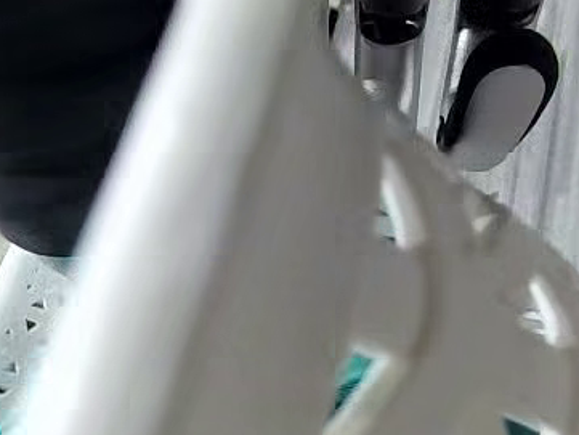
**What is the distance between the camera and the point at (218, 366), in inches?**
Maybe 1.4 inches.

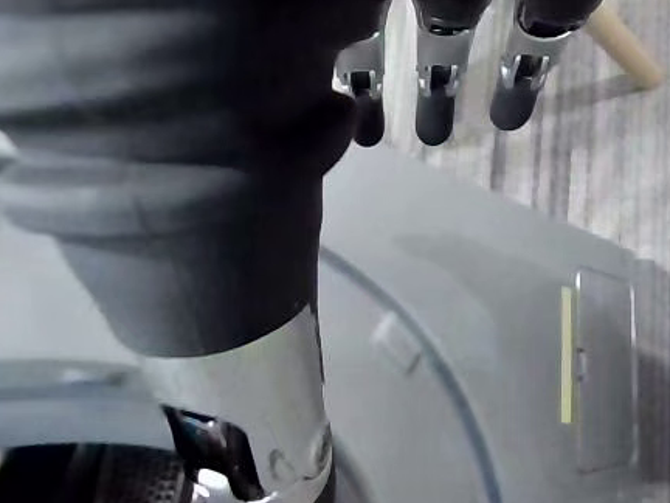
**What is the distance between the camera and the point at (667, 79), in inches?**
Maybe 23.0 inches.

